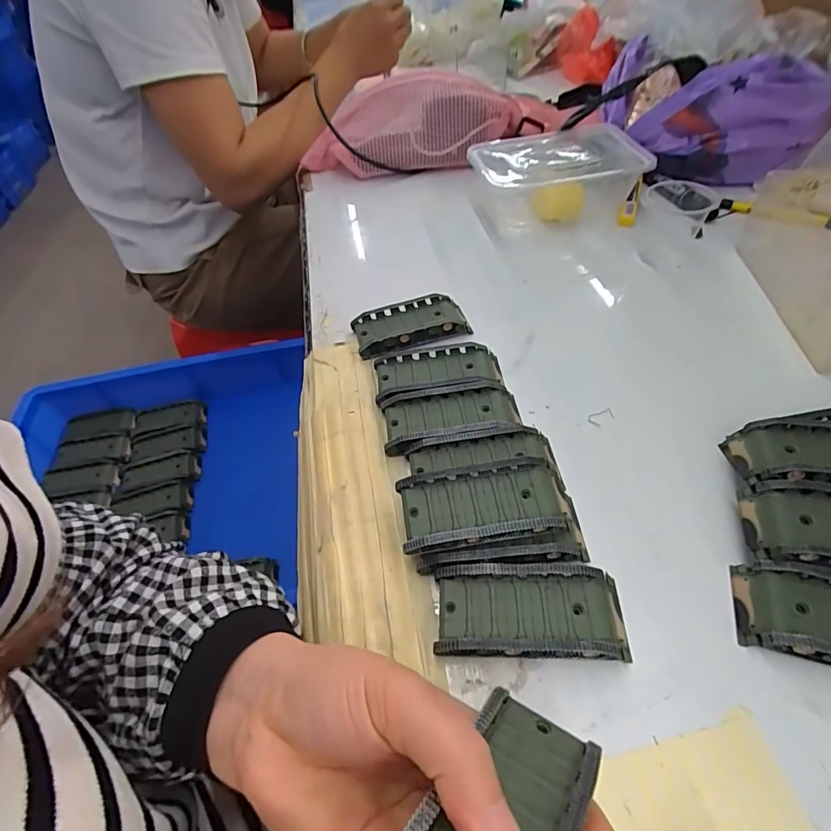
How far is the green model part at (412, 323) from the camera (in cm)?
40.7
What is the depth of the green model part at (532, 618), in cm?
25.0
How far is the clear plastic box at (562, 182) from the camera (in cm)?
51.3
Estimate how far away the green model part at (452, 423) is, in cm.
33.9
